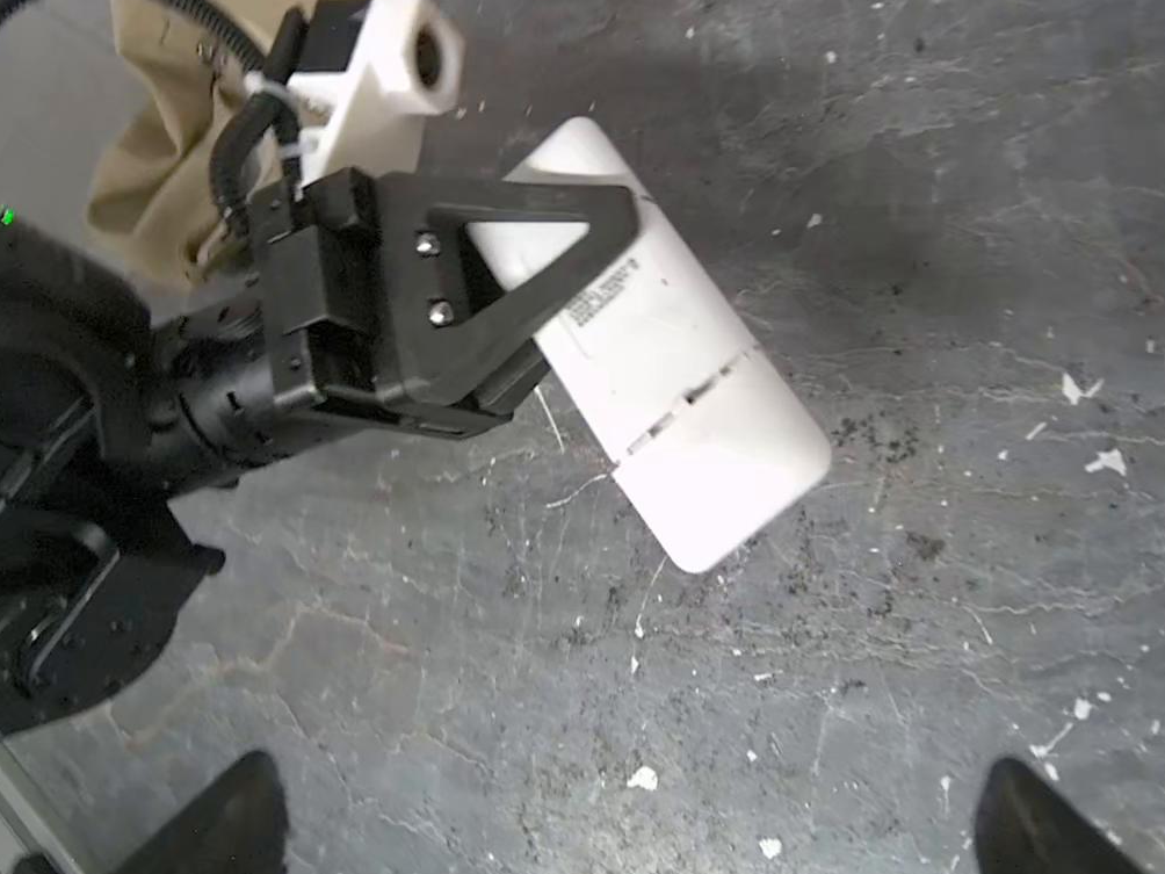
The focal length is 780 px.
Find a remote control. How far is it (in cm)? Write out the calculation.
Location: (682, 383)
Opposite edges: (568, 396), (717, 287)
Apparent size = √((717 − 568)² + (396 − 287)²) = 185 px
Actual size ≈ 5.3 cm
Depth = focal length × actual size ÷ apparent size = 780 × 5.3 ÷ 185 = 22.3 cm
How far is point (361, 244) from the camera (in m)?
0.232
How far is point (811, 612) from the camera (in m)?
0.285
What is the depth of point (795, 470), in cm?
21.1
